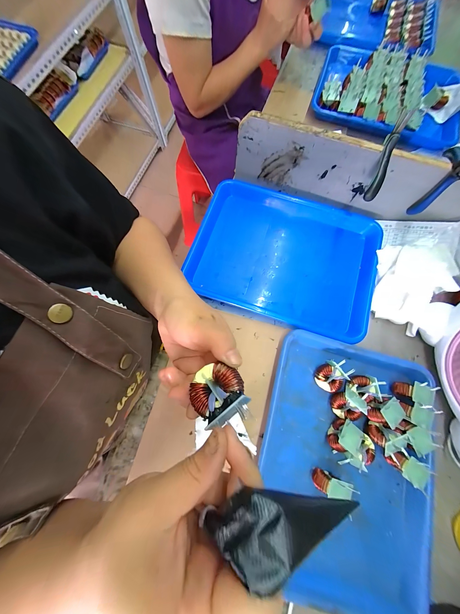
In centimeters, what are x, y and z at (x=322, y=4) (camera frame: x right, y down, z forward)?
(18.3, -59.9, 39.9)

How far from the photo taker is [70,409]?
0.18 m

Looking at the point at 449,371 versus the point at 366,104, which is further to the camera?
the point at 366,104

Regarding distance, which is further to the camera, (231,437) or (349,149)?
(349,149)

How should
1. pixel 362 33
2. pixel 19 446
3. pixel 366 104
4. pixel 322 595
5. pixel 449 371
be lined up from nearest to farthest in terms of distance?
pixel 19 446
pixel 322 595
pixel 449 371
pixel 366 104
pixel 362 33

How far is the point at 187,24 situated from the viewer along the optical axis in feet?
1.37

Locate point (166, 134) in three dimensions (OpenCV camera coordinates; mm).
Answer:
(-418, -1128, 1318)

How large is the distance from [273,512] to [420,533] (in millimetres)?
379

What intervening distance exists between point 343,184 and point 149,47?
25.11 inches

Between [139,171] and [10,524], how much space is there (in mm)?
1906

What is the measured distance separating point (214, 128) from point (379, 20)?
1.907ft

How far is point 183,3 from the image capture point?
39.3cm

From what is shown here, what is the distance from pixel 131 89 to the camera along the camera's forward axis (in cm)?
112.0

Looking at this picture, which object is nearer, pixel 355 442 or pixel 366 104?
pixel 355 442

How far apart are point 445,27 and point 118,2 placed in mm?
1229

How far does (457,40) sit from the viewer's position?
0.62 m

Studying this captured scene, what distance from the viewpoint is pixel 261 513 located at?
9.2 cm

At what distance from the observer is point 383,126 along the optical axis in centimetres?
44.5

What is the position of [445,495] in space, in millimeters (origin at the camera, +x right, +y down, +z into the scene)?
(323, 282, 301)

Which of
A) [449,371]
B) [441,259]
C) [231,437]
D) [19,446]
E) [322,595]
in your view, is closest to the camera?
[231,437]

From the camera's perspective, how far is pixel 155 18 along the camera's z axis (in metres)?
0.44

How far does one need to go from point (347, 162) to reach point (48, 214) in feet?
1.35

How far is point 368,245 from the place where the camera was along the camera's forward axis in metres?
0.39
